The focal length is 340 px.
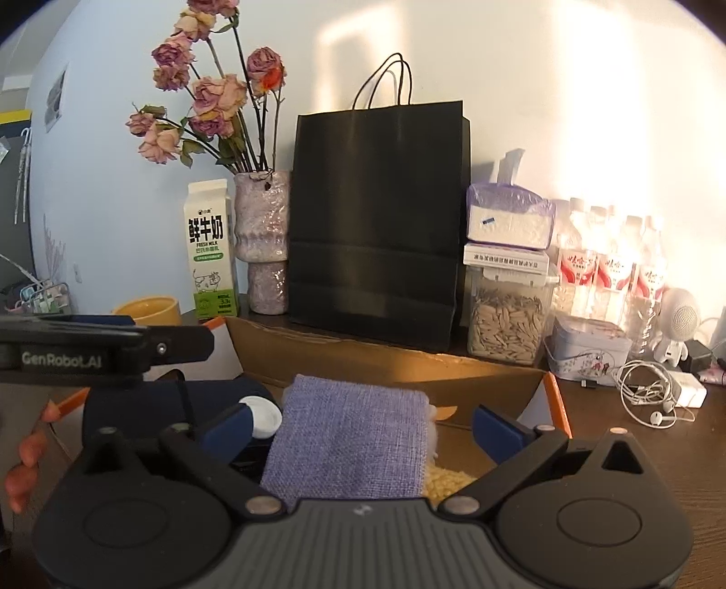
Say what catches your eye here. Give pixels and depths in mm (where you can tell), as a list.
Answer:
- navy pouch [158, 407]: 176 mm
- purple cloth [354, 440]: 187 mm
- yellow plush [448, 480]: 167 mm
- white cap [261, 417]

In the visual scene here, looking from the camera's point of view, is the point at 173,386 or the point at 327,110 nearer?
the point at 173,386

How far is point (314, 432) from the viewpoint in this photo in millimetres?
199

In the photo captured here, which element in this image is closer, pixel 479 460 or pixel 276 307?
pixel 479 460

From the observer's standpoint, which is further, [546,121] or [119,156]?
[119,156]

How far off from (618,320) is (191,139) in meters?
0.739

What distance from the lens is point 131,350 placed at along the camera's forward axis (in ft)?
0.377

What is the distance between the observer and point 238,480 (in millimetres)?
63

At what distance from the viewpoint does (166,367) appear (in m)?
0.273

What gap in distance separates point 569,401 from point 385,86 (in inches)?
21.04

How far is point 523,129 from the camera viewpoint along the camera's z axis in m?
0.401

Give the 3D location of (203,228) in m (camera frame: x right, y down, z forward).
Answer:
(-0.258, -0.159, 0.482)

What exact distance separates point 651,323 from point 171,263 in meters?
1.063

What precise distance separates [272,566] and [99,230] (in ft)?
4.570

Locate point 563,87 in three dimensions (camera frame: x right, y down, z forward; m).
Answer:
(0.302, -0.364, 0.346)

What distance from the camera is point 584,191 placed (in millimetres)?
396

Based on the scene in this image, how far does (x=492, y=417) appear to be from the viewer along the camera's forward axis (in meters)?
0.115

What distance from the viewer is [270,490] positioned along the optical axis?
0.549 ft
